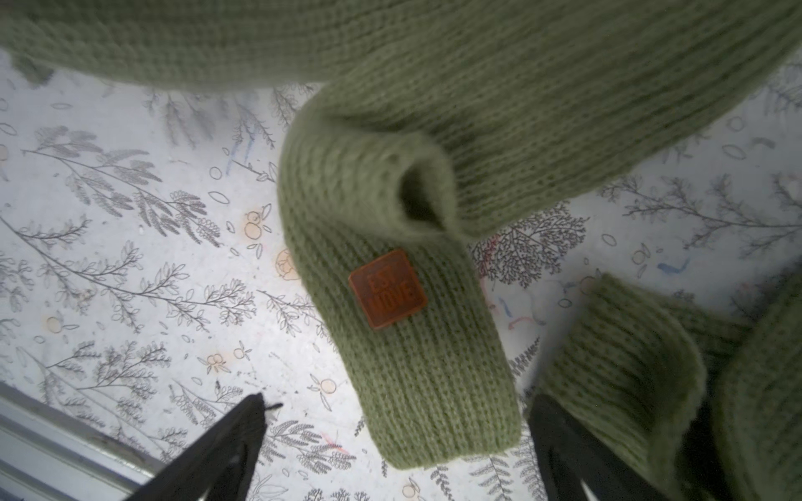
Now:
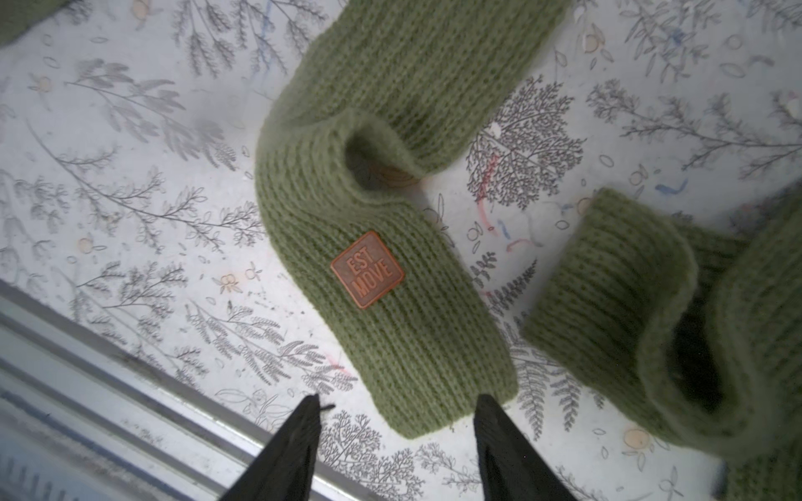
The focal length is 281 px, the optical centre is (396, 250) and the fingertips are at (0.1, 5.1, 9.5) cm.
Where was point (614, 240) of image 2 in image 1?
[620, 334]
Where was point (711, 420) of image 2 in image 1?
out of view
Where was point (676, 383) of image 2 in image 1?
[687, 496]
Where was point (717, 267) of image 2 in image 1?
[719, 352]
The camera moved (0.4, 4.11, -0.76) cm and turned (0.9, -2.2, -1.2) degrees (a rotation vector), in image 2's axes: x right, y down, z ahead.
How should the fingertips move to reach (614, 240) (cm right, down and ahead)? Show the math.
Match in image 1: (620, 334)
Lens distortion: small
Without the rotation = (620, 334) rotated by (-0.9, 2.2, 1.2) degrees = (637, 347)
Parallax in y = 347 - 240 = 107 px
Pixels from centre = 347 - 250 = 97 px
Depth = (focal length * move down - pixels from centre * move ahead) / parallax = (281 * 4.11 - 97 * (-0.76)) / 107 = (1154.91 - (-73.72)) / 107 = 1228.63 / 107 = 11.5 cm
Right of the camera = (x - centre x) * depth / focal length = (614 - 396) * 11.5 / 281 = 8.9 cm
Down from the camera = (y - centre y) * depth / focal length = (240 - 250) * 11.5 / 281 = -0.4 cm
From the fingertips = (right, down, depth) - fingertips = (8.9, -0.4, 11.5) - (0.1, 5.1, 9.5) = (8.8, -5.5, 2.0) cm
Between the fingers? no
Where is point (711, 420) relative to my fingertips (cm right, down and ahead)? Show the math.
Match in image 1: out of view, so can't triangulate
Estimated depth ~ 9.1 cm
Right of the camera ~ 10.3 cm
Down from the camera ~ 5.2 cm
From the fingertips = (right, down, depth) - fingertips = (10.3, 5.2, 9.1) - (0.1, 5.1, 9.5) = (10.2, 0.1, -0.4) cm
Between the fingers? no
